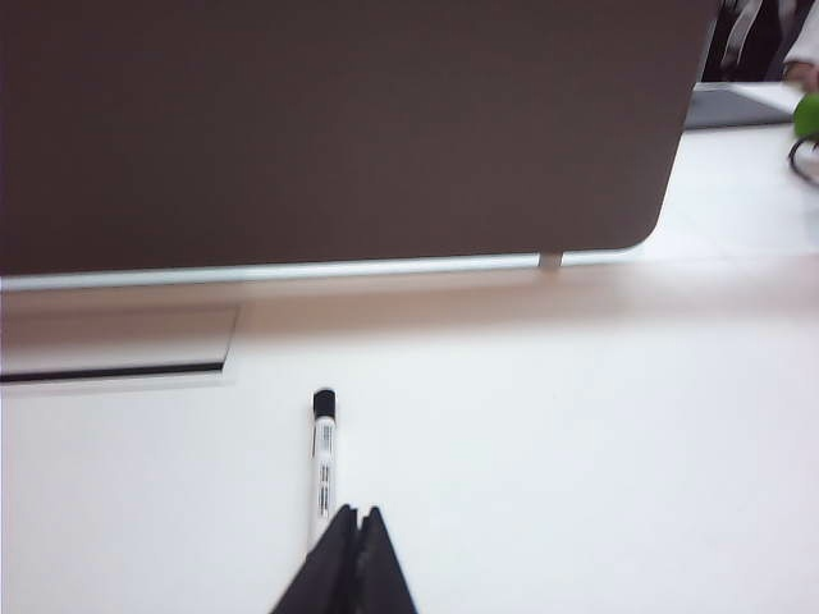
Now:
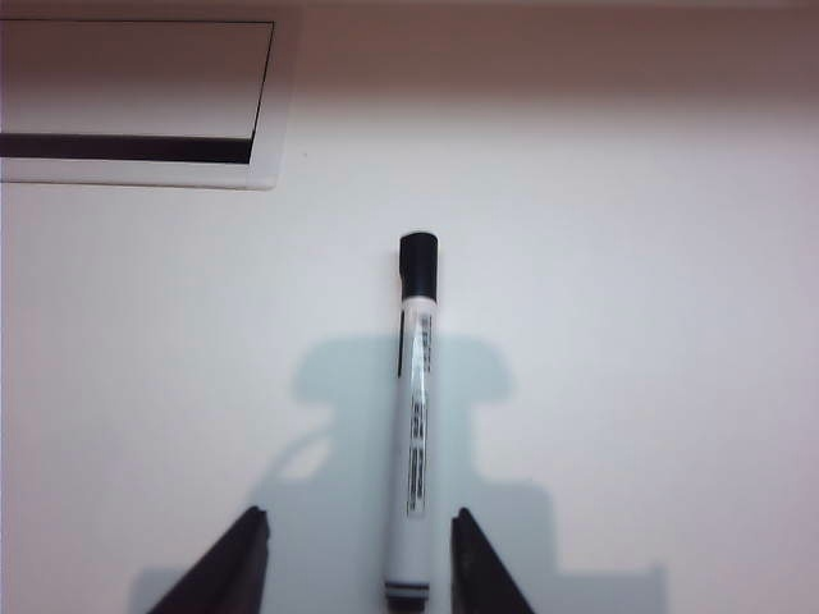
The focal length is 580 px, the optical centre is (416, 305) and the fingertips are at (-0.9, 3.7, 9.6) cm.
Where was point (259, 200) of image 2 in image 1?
[227, 388]
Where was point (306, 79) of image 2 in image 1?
[258, 332]
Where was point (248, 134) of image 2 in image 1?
[222, 359]
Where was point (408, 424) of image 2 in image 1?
[319, 476]
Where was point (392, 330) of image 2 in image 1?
[308, 438]
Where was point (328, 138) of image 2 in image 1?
[270, 357]
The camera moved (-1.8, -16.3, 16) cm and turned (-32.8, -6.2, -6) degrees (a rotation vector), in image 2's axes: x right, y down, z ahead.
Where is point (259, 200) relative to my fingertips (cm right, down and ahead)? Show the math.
Match in image 1: (227, 388)
Lens distortion: small
Without the rotation = (227, 388) rotated by (32.8, 6.2, 6) degrees = (292, 22)
Parallax in y = 22 - 200 = -178 px
Pixels from centre = 22 - 305 = -283 px
Depth = (focal length · move down - pixels from centre · move ahead) / parallax = (580 · (-16.3) - (-283) · 16) / (-178) = (-9454 - (-4528)) / (-178) = -4926 / (-178) = 27.7 cm
Right of the camera = (x - centre x) · depth / focal length = (259 - 416) · 27.7 / 580 = -7.5 cm
Down from the camera = (y - centre y) · depth / focal length = (200 - 305) · 27.7 / 580 = -5.0 cm
Offset = (right, down, depth) - fingertips = (-7.5, -5.0, 27.7) - (-0.9, 3.7, 9.6) = (-6.6, -8.7, 18.1) cm
Is that point where the fingertips would close? no
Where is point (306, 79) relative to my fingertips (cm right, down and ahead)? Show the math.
Match in image 1: (258, 332)
Lens distortion: small
Without the rotation = (258, 332) rotated by (32.8, 6.2, 6) degrees = (323, -44)
Parallax in y = -44 - 79 = -123 px
Pixels from centre = -44 - 305 = -349 px
Depth = (focal length · move down - pixels from centre · move ahead) / parallax = (580 · (-16.3) - (-349) · 16) / (-123) = (-9454 - (-5584)) / (-123) = -3870 / (-123) = 31.5 cm
Right of the camera = (x - centre x) · depth / focal length = (306 - 416) · 31.5 / 580 = -6.0 cm
Down from the camera = (y - centre y) · depth / focal length = (79 - 305) · 31.5 / 580 = -12.3 cm
Offset = (right, down, depth) - fingertips = (-6.0, -12.3, 31.5) - (-0.9, 3.7, 9.6) = (-5.1, -16.0, 21.9) cm
Is that point where the fingertips would close? no
